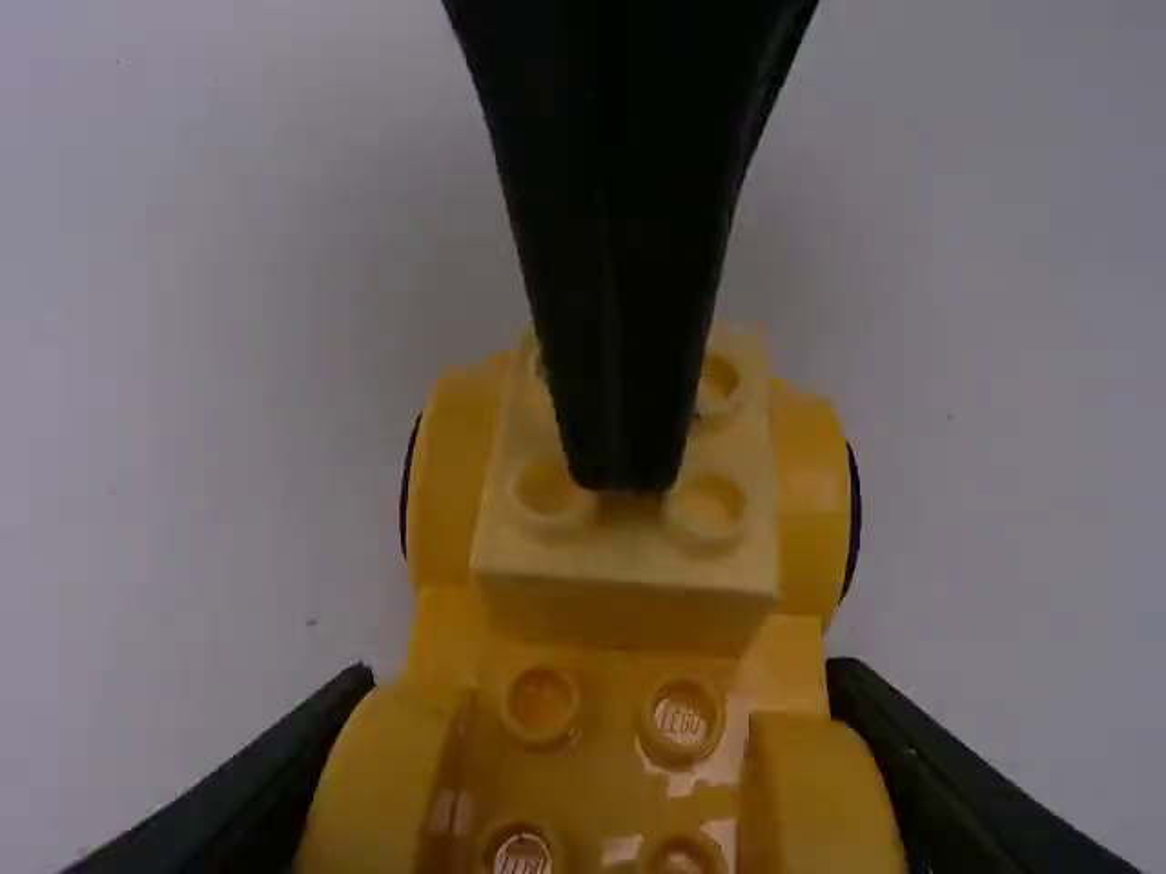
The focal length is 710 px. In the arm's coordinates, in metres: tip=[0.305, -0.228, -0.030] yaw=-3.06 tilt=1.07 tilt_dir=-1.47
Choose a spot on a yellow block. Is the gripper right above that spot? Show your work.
Yellow block: pixel (602, 794)
Where the gripper would land: (602, 701)
Error right in the image ≈ 0.000 m
Error up in the image ≈ -0.013 m
Image right, in the arm's axes = (cos(yaw), sin(yaw)) = (cos(-3.06), sin(-3.06)) = (-0.997, -0.082)
Image up, in the arm's axes = (-sin(yaw), cos(yaw)) = (0.082, -0.997)
Move = error right × image right + error up × image up = 0.000 × (-0.997, -0.082) + (-0.013) × (0.082, -0.997) = (-0.001, 0.013) m
New position = tip + move = (0.305, -0.228) + (-0.001, 0.013) = (0.304, -0.215) m
Length of the move = √((-0.001)² + 0.013²) = 0.013 m
Lined up (within 0.02 m)? 0.013 < 0.02, so yes
